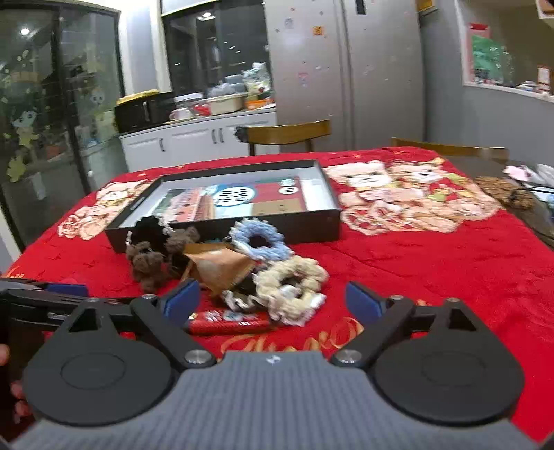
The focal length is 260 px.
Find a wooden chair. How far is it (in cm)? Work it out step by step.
Pixel: (287, 134)
Opposite edges: (241, 142), (329, 135)
Apparent size = sqrt((329 - 241)^2 + (142 - 135)^2) = 88 px
Physical size ≈ 42.8 cm
Distance = focal length * physical size / apparent size = 260 * 42.8 / 88 = 126.5 cm
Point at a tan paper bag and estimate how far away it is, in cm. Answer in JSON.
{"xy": [221, 267], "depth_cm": 21.7}
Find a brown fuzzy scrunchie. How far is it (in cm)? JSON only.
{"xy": [152, 264], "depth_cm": 24.9}
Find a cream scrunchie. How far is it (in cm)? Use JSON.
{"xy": [291, 284], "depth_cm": 23.7}
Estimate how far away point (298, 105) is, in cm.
138.5
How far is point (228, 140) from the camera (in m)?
1.864
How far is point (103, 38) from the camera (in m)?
1.539
